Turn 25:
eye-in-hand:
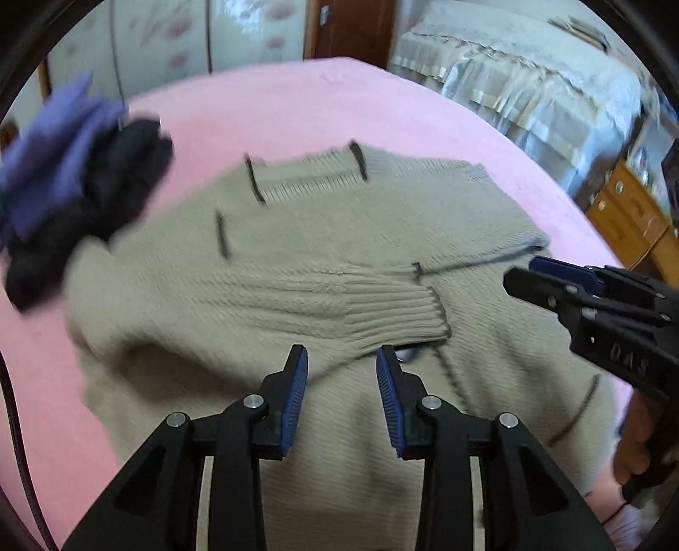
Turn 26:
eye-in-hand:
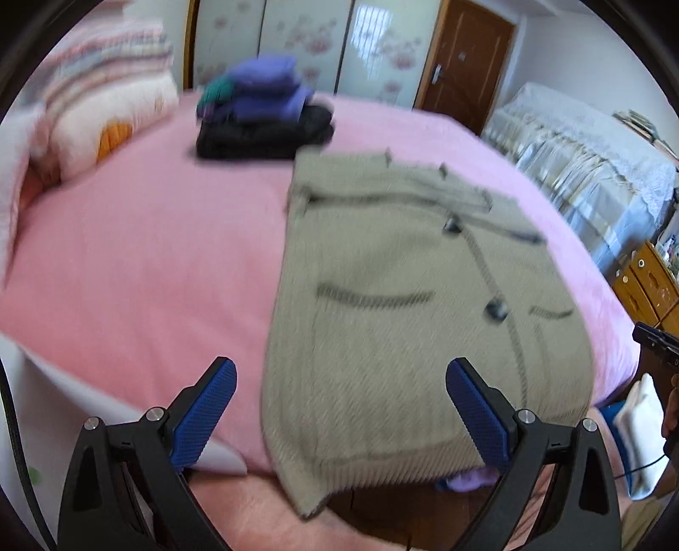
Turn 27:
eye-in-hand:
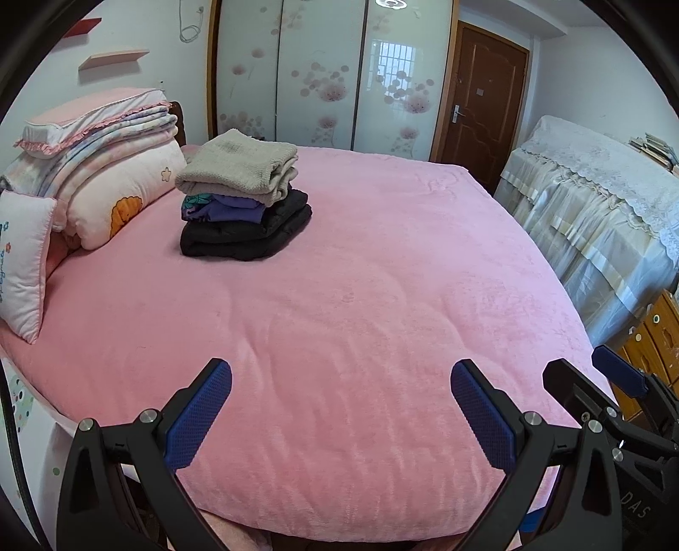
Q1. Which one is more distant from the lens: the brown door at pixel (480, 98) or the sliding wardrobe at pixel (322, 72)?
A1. brown door

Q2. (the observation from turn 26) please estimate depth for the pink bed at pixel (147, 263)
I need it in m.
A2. 0.265

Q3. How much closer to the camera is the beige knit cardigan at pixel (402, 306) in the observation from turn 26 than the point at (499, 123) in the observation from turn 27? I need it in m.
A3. 1.809

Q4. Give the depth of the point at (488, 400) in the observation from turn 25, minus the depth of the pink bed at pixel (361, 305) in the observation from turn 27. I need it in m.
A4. -0.267

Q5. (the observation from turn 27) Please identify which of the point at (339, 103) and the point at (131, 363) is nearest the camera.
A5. point at (131, 363)

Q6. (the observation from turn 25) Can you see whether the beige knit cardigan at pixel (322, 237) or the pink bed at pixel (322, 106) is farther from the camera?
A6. pink bed

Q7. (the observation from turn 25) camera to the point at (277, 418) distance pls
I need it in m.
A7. 0.070

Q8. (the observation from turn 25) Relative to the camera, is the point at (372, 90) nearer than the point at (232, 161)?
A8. No.

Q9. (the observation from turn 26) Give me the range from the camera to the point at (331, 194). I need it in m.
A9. 0.401

